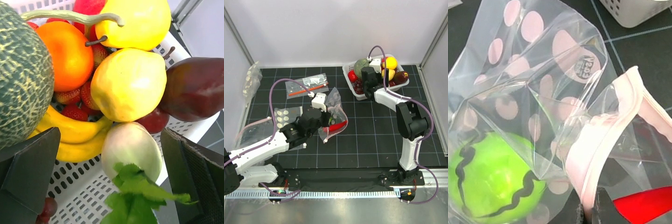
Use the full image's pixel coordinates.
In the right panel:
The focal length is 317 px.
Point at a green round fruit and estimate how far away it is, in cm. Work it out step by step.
Pixel: (497, 179)
Endpoints: (457, 151), (522, 217)
Size in pixels = sqrt((522 - 457)**2 + (217 - 151)**2) = 93 px
True size ~ 9.7 cm
Depth = focal length * true size / size in pixels = 317 * 9.7 / 93 = 33.1 cm
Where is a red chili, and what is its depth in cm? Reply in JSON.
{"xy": [661, 200], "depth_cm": 21.9}
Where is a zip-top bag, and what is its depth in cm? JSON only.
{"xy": [512, 67], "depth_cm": 36.6}
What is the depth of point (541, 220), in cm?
31.3
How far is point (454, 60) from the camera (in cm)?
34.3
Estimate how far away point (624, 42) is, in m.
0.395
